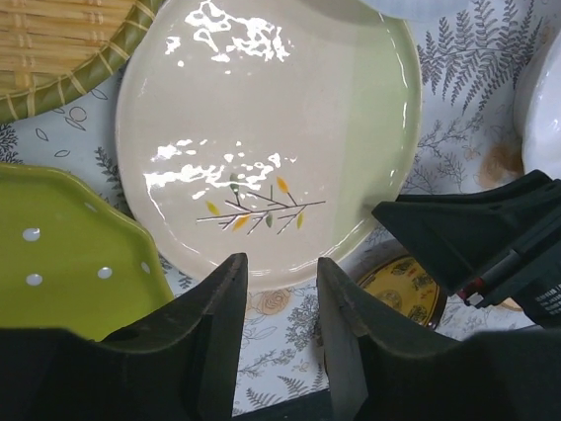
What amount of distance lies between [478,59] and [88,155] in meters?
0.297

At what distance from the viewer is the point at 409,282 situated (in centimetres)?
37.1

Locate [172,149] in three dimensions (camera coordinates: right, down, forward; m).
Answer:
(-0.059, -0.033, 0.213)

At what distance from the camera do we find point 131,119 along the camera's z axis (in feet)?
0.657

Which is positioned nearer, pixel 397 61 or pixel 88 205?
pixel 88 205

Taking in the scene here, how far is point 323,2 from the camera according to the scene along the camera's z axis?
223 millimetres

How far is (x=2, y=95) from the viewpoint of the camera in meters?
0.158

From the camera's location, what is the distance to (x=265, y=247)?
0.267 meters

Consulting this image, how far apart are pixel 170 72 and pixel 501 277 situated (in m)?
0.235

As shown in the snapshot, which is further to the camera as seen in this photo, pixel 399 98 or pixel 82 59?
pixel 399 98

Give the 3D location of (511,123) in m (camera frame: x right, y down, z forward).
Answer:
(0.219, -0.083, 0.363)

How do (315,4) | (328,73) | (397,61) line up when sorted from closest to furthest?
(315,4) → (328,73) → (397,61)

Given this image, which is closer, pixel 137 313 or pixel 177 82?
pixel 177 82

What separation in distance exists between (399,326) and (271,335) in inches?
9.76

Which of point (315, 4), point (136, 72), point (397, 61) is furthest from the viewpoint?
point (397, 61)

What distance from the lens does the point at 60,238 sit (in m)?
0.199

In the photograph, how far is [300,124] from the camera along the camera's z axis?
0.245 metres

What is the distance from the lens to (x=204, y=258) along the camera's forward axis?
0.803 ft

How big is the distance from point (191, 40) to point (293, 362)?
267mm

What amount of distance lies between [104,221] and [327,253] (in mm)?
161

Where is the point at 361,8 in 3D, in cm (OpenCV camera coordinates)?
(5.0, -12.3, 23.7)

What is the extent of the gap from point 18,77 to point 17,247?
8.2 centimetres

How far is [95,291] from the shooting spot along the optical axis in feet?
0.715
